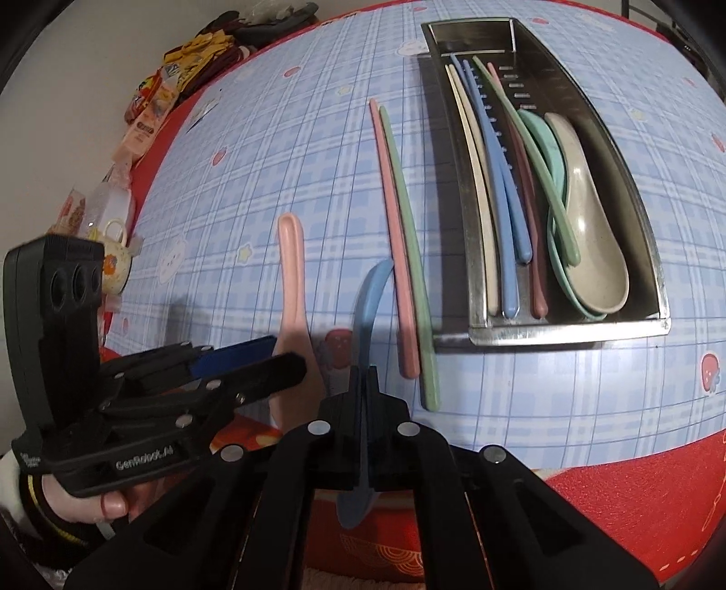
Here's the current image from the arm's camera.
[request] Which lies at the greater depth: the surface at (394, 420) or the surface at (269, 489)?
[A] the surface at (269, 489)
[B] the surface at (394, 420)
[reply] B
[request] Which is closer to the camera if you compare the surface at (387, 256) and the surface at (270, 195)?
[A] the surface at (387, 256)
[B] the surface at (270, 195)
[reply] A
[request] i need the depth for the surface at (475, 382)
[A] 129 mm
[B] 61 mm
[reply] A
